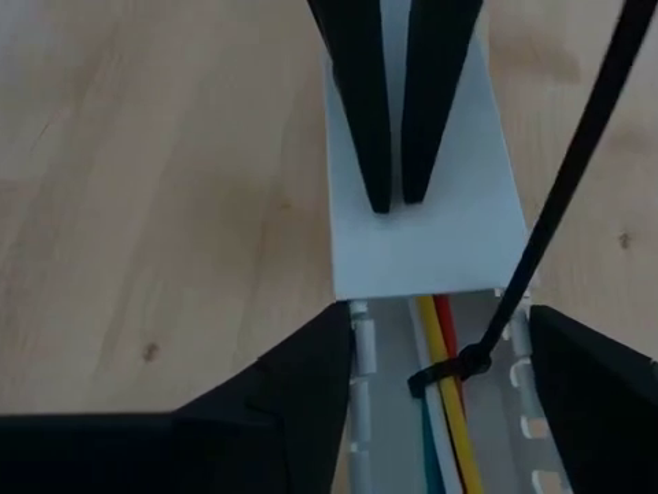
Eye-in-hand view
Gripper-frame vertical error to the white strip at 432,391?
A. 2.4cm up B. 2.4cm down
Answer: B. 2.4cm down
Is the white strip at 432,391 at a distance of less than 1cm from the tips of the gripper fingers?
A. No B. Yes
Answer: A. No
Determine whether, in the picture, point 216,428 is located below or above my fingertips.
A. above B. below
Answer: B. below
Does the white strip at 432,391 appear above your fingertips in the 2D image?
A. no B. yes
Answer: A. no
